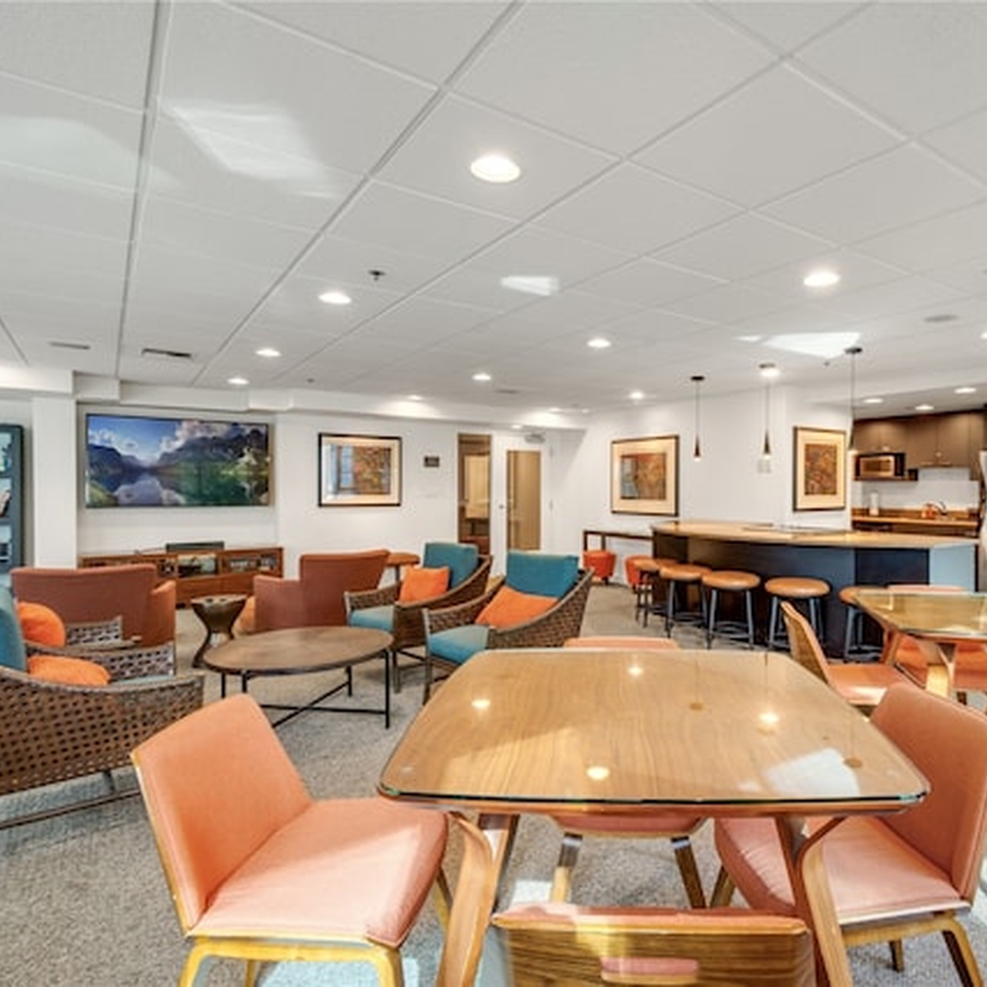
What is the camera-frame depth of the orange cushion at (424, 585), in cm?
496.9
